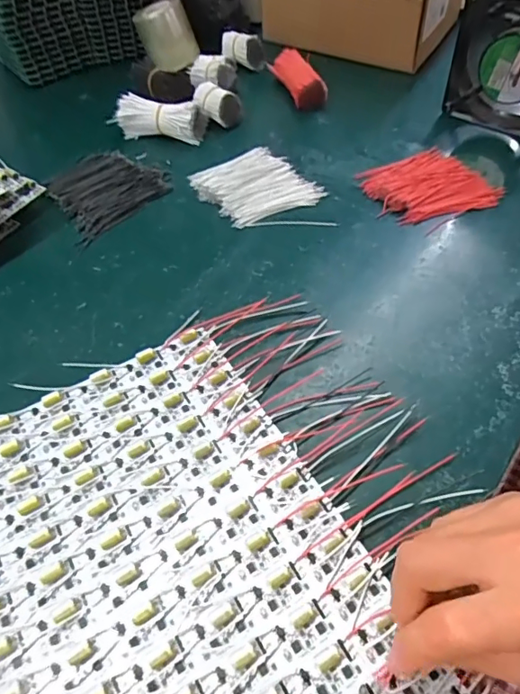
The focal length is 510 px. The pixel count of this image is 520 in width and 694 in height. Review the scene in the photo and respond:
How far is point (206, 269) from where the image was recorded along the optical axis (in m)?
0.44

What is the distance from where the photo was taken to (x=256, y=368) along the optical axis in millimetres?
366

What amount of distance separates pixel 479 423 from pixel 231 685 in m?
0.21

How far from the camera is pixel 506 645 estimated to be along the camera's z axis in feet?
0.63

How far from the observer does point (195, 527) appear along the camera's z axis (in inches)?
11.68

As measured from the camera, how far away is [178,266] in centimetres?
44.1

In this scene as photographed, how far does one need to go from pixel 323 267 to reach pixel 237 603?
0.26m

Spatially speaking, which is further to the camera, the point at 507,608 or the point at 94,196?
the point at 94,196

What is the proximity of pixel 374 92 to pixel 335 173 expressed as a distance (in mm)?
165

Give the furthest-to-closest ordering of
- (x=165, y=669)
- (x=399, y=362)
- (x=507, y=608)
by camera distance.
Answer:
(x=399, y=362) > (x=165, y=669) > (x=507, y=608)

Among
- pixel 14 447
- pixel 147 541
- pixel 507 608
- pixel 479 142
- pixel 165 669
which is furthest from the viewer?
pixel 479 142

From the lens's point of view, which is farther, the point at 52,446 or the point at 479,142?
the point at 479,142

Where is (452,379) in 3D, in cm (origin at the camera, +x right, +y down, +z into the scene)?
(13.3, 2.2, 35.5)

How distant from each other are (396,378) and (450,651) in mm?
184

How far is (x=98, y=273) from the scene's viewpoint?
439 mm

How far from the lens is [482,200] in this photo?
473 mm

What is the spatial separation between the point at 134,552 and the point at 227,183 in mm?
348

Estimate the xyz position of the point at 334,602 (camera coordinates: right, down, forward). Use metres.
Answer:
(0.039, 0.135, 0.268)

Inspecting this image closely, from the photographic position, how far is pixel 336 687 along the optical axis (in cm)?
24.6

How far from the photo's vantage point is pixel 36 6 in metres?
0.59

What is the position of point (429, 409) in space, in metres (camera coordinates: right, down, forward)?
(0.112, 0.041, 0.337)

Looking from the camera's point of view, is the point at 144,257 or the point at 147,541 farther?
the point at 144,257
